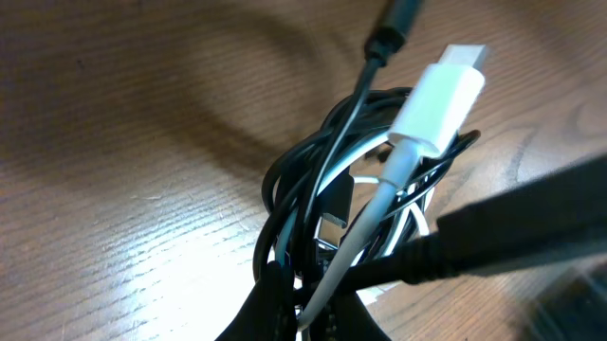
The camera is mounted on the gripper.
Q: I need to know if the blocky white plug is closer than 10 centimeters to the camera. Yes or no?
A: Yes
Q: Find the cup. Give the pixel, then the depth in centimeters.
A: I don't see the cup anywhere in the frame.
